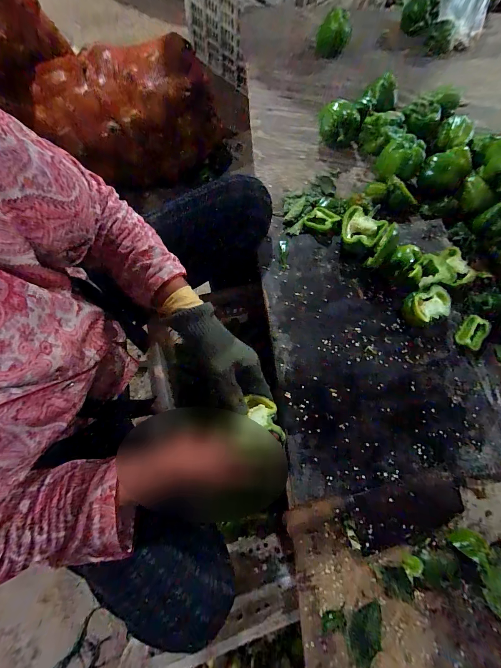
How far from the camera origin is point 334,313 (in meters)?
0.488

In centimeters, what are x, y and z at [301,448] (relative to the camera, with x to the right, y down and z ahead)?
(7.5, 16.9, 41.8)

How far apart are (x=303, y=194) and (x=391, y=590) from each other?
0.667 meters

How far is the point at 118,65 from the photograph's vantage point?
73.7 cm

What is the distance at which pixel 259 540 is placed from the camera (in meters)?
0.587

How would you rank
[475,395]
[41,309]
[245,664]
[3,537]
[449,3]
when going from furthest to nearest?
[449,3], [245,664], [475,395], [3,537], [41,309]

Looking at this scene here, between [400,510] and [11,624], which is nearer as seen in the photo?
[400,510]

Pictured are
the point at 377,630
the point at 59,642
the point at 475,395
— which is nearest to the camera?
the point at 377,630

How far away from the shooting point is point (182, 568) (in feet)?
1.079

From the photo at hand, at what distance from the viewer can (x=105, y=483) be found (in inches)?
12.20

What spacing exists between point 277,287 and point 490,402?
0.400 meters

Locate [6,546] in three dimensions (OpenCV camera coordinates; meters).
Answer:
(-0.234, 0.203, 0.269)

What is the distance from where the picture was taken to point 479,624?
1.264 ft

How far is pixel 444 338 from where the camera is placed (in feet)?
1.590

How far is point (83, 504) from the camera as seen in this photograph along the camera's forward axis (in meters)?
0.298

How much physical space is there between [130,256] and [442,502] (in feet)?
1.806

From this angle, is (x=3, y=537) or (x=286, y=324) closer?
(x=3, y=537)

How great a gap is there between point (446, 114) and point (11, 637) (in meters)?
1.462

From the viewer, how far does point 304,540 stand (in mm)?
400

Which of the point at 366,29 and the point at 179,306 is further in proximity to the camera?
the point at 366,29

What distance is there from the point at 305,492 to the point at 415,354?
28.8cm

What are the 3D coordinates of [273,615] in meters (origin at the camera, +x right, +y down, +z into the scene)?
(0.035, 0.432, 0.432)

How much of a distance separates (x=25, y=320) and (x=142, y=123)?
0.833m
